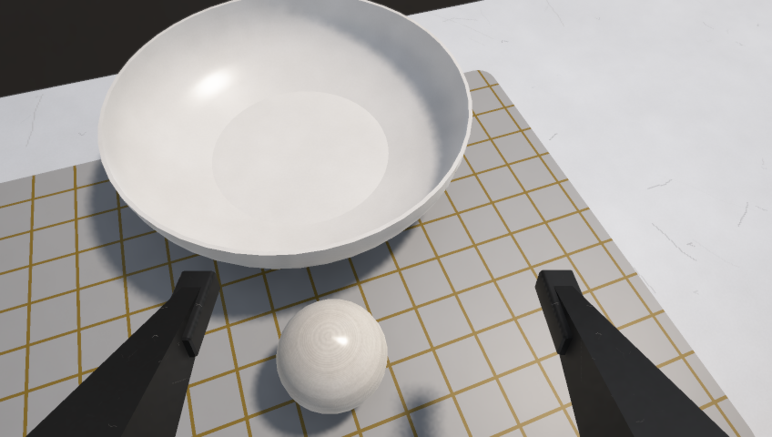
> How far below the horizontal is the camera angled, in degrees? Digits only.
57
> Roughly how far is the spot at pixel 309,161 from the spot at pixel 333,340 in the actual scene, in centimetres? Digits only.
11.3
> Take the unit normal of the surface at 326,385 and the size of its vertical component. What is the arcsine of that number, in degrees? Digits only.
42
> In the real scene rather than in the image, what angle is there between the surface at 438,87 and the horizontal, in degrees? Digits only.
56
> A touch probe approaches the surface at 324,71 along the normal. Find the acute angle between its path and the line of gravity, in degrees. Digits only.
25
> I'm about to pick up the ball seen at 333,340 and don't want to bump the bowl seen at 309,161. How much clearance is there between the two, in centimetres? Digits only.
1.4
